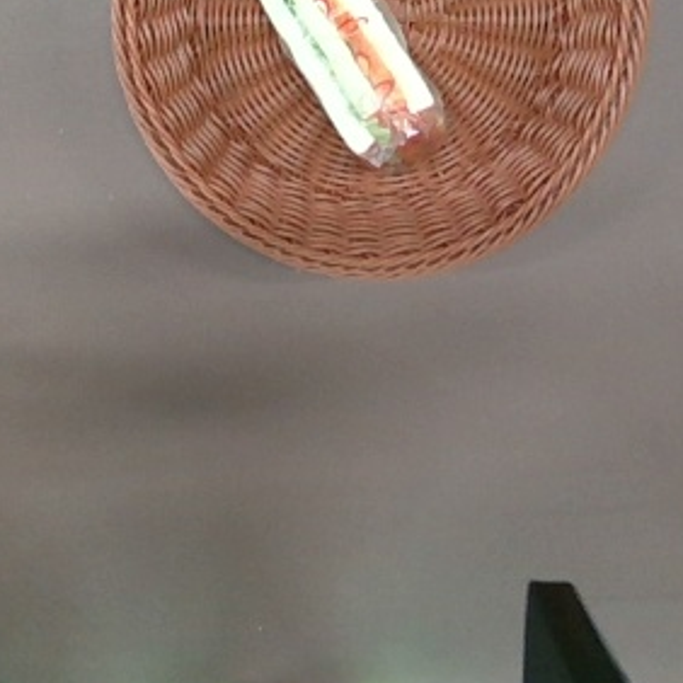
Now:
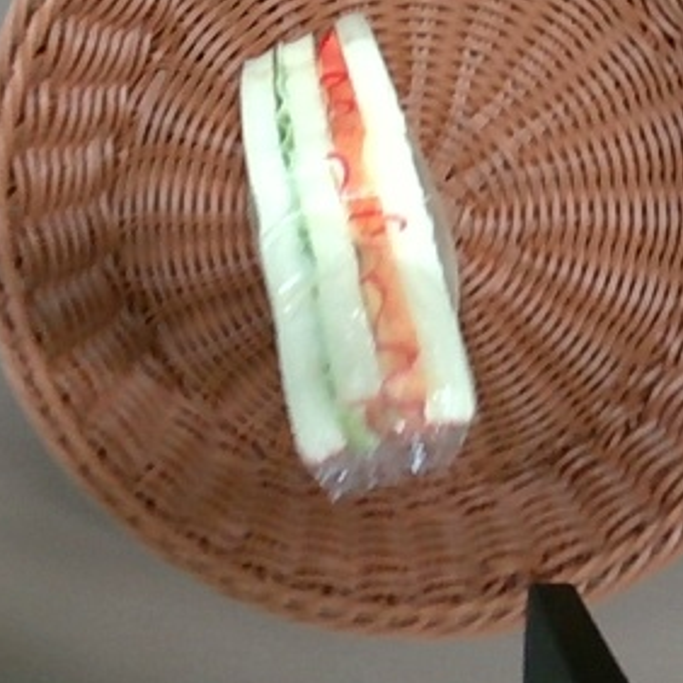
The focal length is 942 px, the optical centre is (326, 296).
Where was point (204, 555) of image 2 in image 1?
[330, 257]
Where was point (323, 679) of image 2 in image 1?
[431, 326]
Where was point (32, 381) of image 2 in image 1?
[199, 192]
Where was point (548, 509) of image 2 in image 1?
[520, 164]
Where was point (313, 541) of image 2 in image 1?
[390, 231]
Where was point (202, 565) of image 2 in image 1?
[330, 262]
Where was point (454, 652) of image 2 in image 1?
[504, 281]
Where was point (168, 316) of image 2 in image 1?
[259, 135]
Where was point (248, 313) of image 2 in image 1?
[304, 114]
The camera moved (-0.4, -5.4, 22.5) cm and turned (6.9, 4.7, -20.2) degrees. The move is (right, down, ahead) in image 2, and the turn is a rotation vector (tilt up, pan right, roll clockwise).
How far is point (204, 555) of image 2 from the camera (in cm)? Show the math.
Same point in image 1: (330, 257)
Lens distortion: small
Without the rotation = (330, 257) rotated by (-6.9, -4.7, 20.2) degrees = (247, 359)
Parallax in y = 359 - 555 = -196 px
Pixels from centre = 359 - 296 = 63 px
Depth = (focal length * move down - pixels from centre * move ahead) / parallax = (942 * (-5.4) - 63 * 22.5) / (-196) = (-5086.8 - 1417.5) / (-196) = -6504.3 / (-196) = 33.2 cm
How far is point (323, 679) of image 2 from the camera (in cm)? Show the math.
Same point in image 1: (431, 326)
Lens distortion: small
Without the rotation = (431, 326) rotated by (-6.9, -4.7, 20.2) degrees = (319, 459)
Parallax in y = 459 - 679 = -220 px
Pixels from centre = 459 - 296 = 163 px
Depth = (focal length * move down - pixels from centre * move ahead) / parallax = (942 * (-5.4) - 163 * 22.5) / (-220) = (-5086.8 - 3667.5) / (-220) = -8754.3 / (-220) = 39.8 cm
